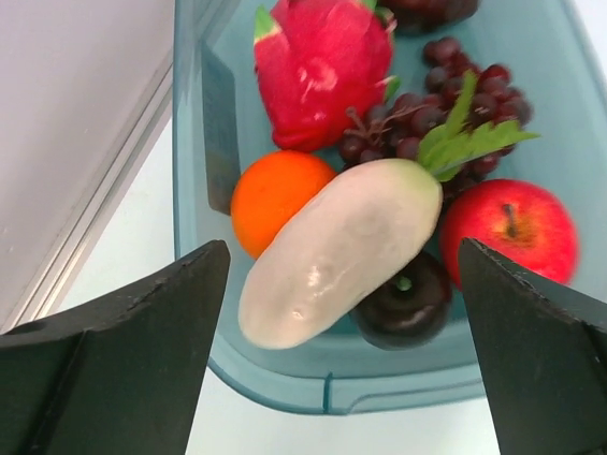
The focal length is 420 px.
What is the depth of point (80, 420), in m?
0.07
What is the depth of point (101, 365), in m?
0.07
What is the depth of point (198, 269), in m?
0.12
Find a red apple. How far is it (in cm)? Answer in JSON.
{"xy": [510, 235], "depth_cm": 22.6}
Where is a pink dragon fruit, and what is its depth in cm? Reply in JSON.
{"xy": [321, 70], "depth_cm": 25.3}
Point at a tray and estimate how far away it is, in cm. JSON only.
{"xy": [430, 379], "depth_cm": 19.8}
